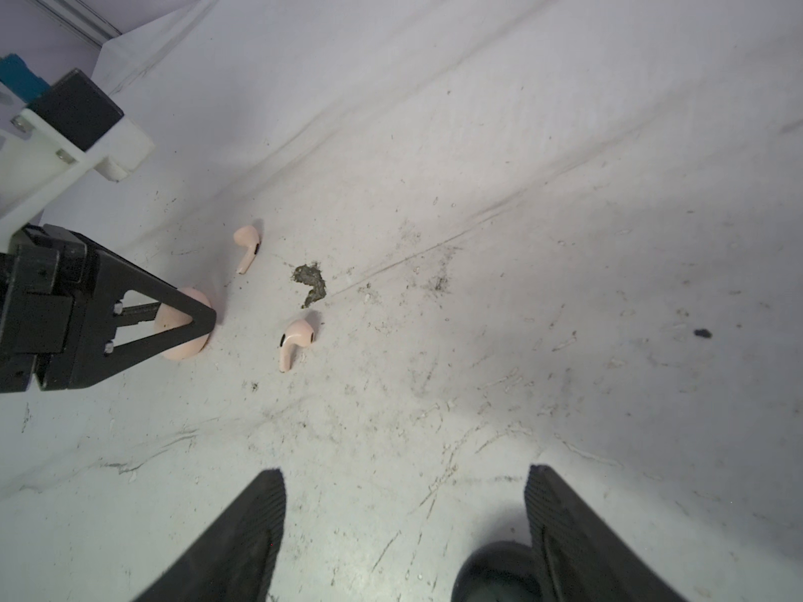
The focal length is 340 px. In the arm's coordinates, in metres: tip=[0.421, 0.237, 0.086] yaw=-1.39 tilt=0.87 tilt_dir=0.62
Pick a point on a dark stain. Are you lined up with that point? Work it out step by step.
Dark stain: pixel (308, 274)
Where the gripper would land, going straight down: (470, 457)
Offset right in the image ≈ -0.100 m
Offset up in the image ≈ 0.096 m
Image right, in the arm's axes = (cos(yaw), sin(yaw)) = (cos(-1.39), sin(-1.39)) = (0.180, -0.984)
Image up, in the arm's axes = (-sin(yaw), cos(yaw)) = (0.984, 0.180)
Move = offset right * image right + offset up * image up = -0.100 * (0.180, -0.984) + 0.096 * (0.984, 0.180) = (0.076, 0.116) m
Goal = tip + move = (0.421, 0.237) + (0.076, 0.116) = (0.497, 0.353) m
Length of the move = sqrt(0.076^2 + 0.116^2) = 0.139 m
Lined up (within 0.02 m)? 0.139 >= 0.02, so no
